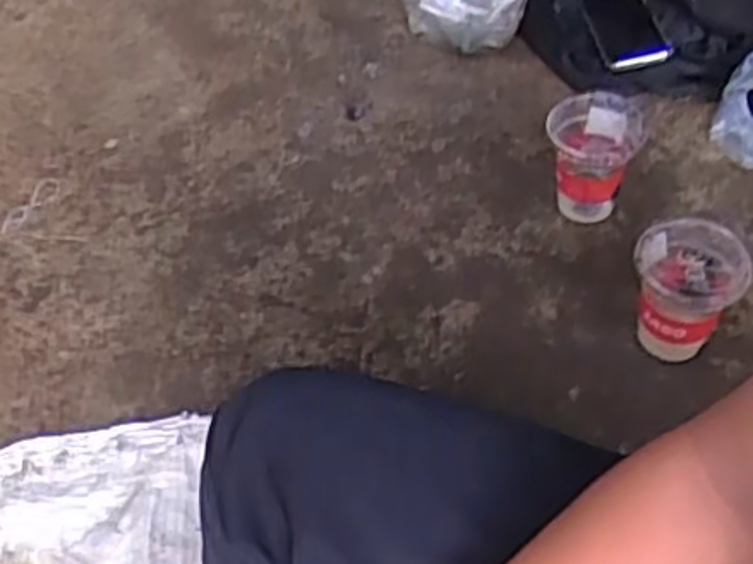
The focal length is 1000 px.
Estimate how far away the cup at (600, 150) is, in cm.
100.0
